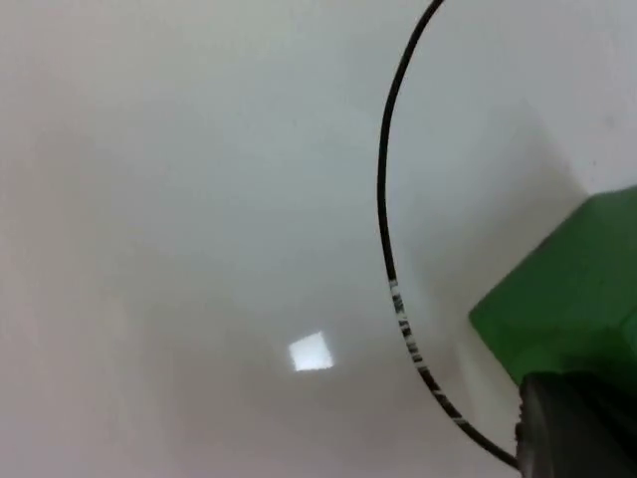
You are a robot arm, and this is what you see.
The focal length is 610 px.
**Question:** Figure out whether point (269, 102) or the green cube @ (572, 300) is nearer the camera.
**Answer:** I'd say the green cube @ (572, 300).

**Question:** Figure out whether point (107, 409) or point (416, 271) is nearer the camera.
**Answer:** I'd say point (107, 409).

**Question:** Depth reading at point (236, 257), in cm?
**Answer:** I'd estimate 14.3 centimetres.

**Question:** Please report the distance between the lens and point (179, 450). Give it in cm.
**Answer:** I'd estimate 13.5 centimetres.

